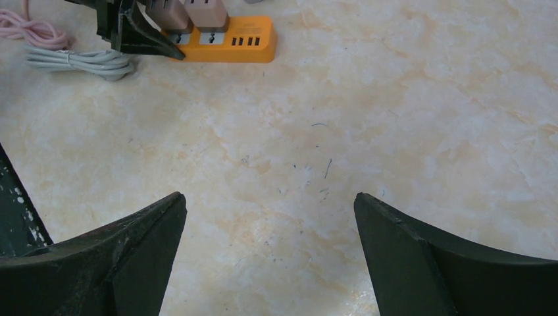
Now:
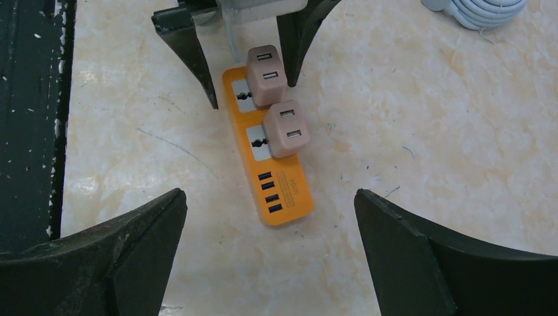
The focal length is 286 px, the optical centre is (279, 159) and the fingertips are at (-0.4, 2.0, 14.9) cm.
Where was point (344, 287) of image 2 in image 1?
[342, 274]
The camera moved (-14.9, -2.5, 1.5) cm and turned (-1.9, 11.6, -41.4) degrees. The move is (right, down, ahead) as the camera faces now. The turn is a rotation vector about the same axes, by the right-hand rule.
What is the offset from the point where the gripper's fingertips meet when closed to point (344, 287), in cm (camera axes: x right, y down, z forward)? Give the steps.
In image 1: (342, 274)
Lens distortion: small
With the camera's turn undone = (342, 274) rotated by (1.9, -11.6, 41.4) degrees = (200, 257)
Shift in x = 200 − 344 = -144 px
Pixels from centre = 200 − 279 = -79 px
Depth = (focal length × move right − pixels from centre × move ahead) ÷ shift = (286 × (-14.9) − (-79) × 1.5) ÷ (-144) = (-4261.4 − (-118.5)) ÷ (-144) = -4142.9 ÷ (-144) = 28.8 cm
Right of the camera = (x − centre x) × depth ÷ focal length = (344 − 279) × 28.8 ÷ 286 = 6.5 cm
Down from the camera = (y − centre y) × depth ÷ focal length = (287 − 159) × 28.8 ÷ 286 = 12.9 cm
Offset = (right, down, depth) − fingertips = (6.5, 12.9, 28.8) − (-0.4, 2.0, 14.9) = (6.9, 10.9, 13.9) cm
Between the fingers? no
